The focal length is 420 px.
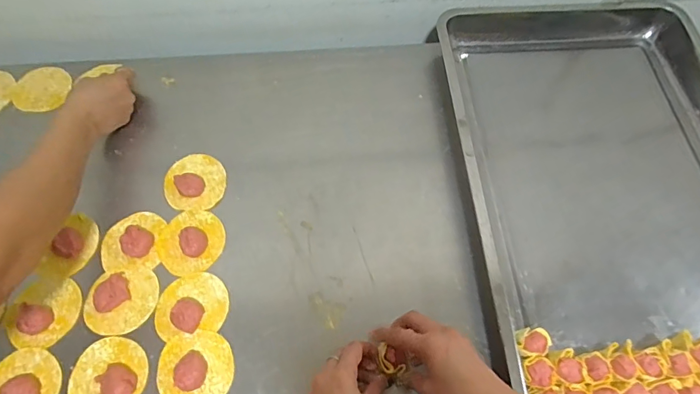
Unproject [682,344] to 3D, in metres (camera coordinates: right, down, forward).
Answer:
(0.358, 0.159, 0.455)

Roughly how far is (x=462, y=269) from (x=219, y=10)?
0.529 metres

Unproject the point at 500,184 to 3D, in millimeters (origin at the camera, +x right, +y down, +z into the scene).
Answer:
(205, -16, 574)

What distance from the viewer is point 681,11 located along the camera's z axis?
25.77 inches

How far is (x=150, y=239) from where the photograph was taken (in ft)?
1.740

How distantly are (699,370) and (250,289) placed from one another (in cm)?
49.1

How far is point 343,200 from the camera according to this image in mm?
562

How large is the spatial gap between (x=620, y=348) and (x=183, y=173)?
563 mm

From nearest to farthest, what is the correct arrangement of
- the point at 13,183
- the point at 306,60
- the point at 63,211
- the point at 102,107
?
the point at 13,183, the point at 63,211, the point at 102,107, the point at 306,60

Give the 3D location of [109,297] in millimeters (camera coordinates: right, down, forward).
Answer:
(-275, 115, 484)

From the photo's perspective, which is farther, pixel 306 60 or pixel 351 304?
pixel 306 60

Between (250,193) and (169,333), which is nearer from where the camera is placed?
(169,333)

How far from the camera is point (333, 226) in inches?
21.45

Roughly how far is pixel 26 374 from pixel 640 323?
2.288 ft

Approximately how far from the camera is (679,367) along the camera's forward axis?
1.443 feet

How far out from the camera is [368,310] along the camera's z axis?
0.495 m

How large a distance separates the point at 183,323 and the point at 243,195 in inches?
6.88

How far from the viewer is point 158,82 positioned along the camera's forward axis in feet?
2.128

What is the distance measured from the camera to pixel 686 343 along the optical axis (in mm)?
455

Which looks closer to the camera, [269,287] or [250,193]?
[269,287]

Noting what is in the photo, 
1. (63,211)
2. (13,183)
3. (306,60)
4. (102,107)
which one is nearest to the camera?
(13,183)

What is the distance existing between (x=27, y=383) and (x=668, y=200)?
2.646 ft

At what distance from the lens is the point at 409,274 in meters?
0.514
